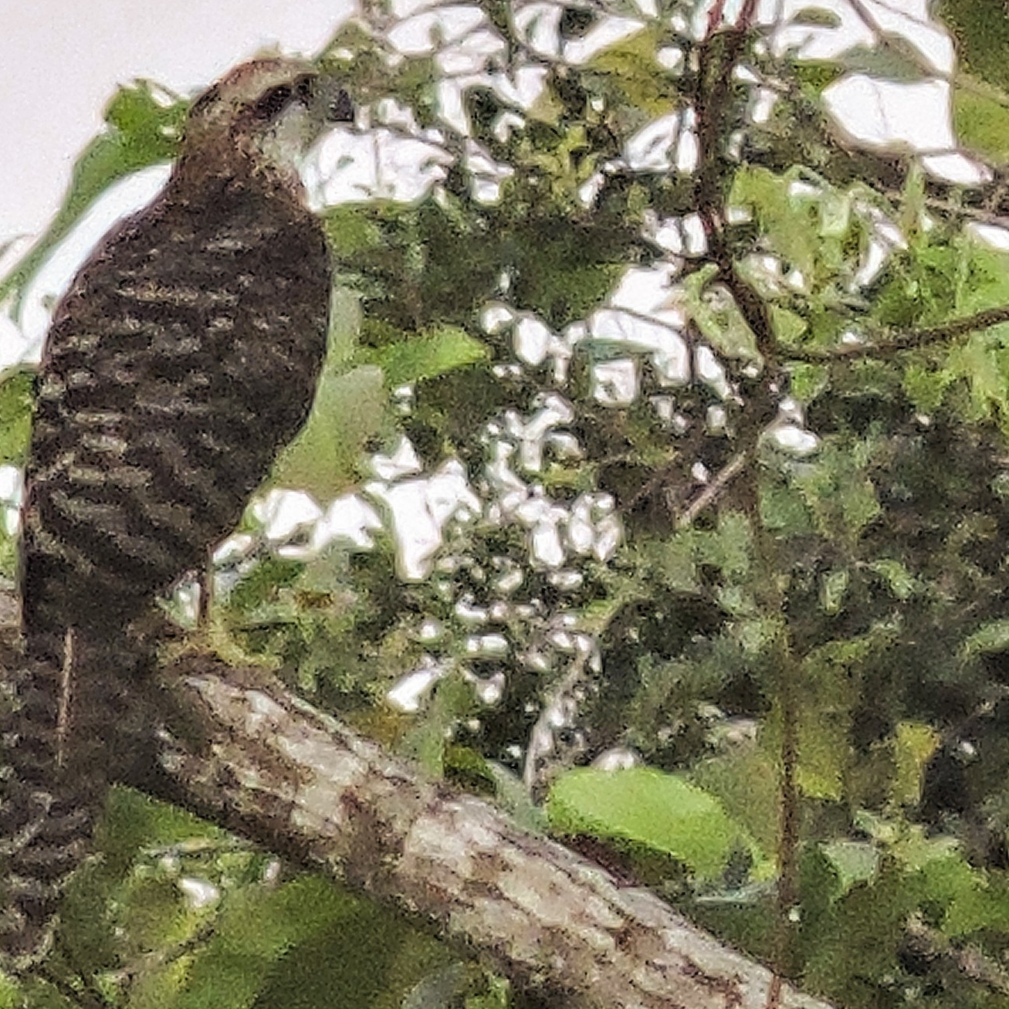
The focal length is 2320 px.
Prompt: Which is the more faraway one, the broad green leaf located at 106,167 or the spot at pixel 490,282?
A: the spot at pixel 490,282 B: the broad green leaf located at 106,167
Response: A

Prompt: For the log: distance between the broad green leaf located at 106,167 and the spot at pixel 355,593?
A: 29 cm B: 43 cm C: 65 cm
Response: A

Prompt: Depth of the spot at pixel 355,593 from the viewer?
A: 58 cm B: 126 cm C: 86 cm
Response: B

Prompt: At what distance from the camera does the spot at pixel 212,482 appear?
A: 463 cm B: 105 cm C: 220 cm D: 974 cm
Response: B

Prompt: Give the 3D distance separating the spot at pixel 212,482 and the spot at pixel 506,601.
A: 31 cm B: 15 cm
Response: A

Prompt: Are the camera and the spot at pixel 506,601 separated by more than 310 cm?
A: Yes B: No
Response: B

